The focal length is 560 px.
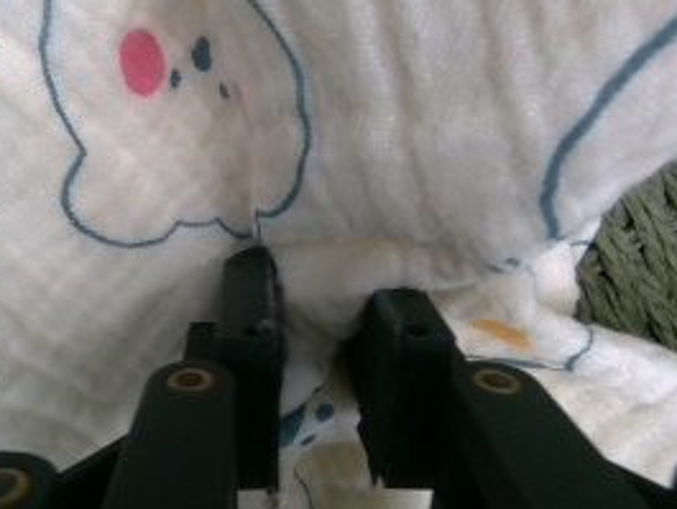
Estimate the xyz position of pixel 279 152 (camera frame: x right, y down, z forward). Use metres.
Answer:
(-0.010, -0.017, 0.090)

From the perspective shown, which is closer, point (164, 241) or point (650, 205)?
point (164, 241)

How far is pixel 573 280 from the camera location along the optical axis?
0.112 metres

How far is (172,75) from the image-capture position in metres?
0.088

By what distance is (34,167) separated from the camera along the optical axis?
0.082 metres

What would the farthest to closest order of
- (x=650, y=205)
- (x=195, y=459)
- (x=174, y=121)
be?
(x=650, y=205)
(x=174, y=121)
(x=195, y=459)

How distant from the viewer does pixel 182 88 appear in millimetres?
89

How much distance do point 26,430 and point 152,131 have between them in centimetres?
5.6

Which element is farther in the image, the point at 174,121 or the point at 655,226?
the point at 655,226

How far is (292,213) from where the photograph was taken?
90 mm

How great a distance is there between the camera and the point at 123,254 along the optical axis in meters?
0.089

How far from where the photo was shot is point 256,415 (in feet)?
0.244

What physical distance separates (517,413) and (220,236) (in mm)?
54

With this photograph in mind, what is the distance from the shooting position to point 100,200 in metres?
0.086

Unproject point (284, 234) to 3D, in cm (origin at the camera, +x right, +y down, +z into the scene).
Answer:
(-0.9, -0.3, 9.3)

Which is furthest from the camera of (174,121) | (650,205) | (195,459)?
(650,205)

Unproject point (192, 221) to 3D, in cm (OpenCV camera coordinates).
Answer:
(-2.5, -0.6, 9.3)

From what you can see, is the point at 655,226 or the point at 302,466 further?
the point at 655,226

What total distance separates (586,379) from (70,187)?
0.304 feet

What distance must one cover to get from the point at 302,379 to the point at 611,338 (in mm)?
56

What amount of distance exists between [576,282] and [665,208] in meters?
0.032

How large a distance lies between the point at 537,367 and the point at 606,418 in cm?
1.4

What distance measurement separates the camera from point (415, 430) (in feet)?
0.250
